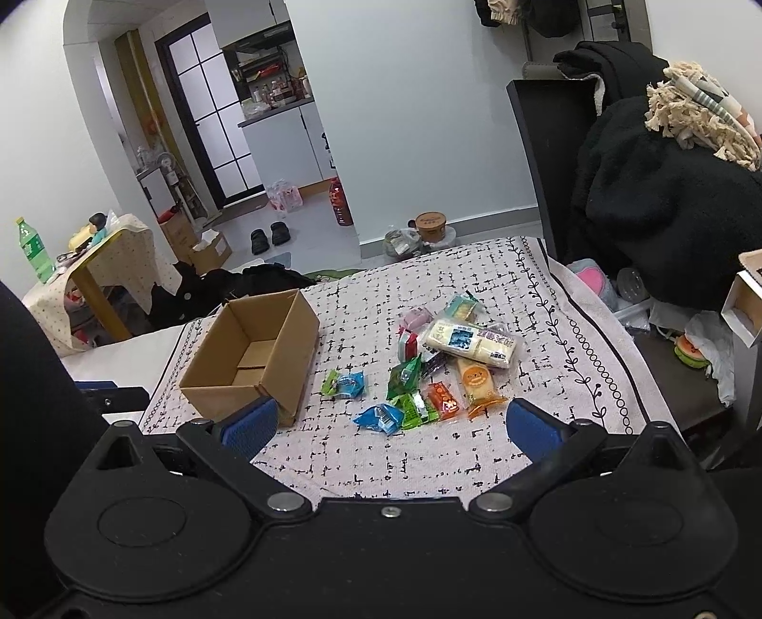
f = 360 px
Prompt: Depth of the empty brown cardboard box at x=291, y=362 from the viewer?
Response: Around 48.6 cm.

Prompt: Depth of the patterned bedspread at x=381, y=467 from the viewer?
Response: Around 38.5 cm.

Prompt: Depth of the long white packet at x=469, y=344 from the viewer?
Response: Around 44.1 cm.

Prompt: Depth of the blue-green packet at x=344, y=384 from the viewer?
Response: Around 48.2 cm.

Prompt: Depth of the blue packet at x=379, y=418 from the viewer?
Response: Around 41.9 cm.

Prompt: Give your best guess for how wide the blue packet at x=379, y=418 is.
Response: About 5.1 cm across.

